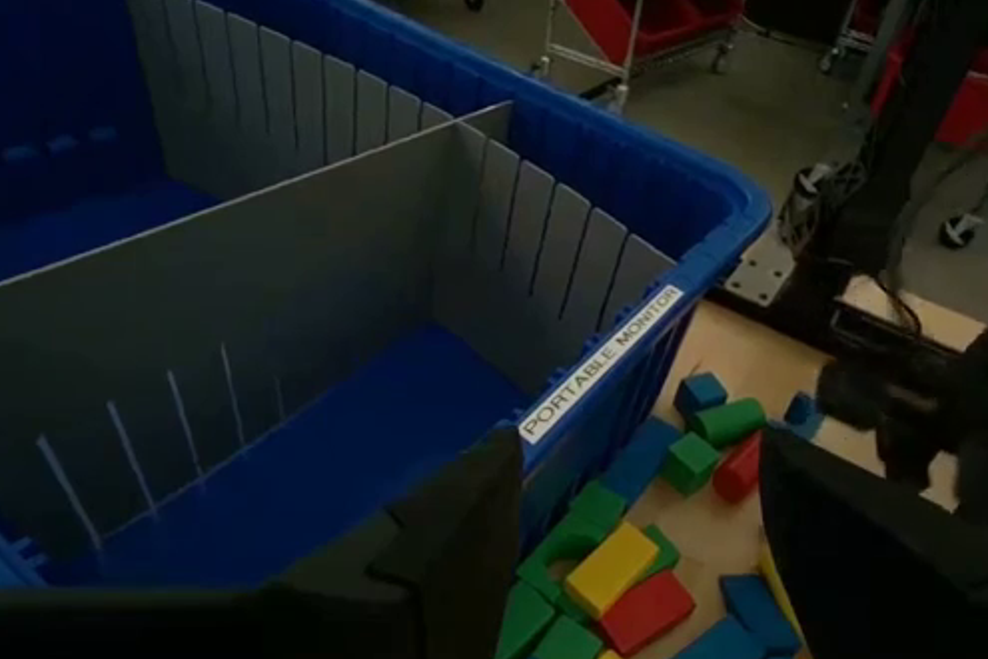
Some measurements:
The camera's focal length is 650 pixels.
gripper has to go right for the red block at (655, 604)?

Yes

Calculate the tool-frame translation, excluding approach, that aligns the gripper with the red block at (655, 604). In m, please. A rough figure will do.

0.03 to the right, 0.23 down

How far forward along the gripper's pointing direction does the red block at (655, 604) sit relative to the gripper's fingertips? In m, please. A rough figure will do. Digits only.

0.22

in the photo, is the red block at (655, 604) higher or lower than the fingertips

Lower

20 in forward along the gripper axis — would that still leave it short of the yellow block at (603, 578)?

No

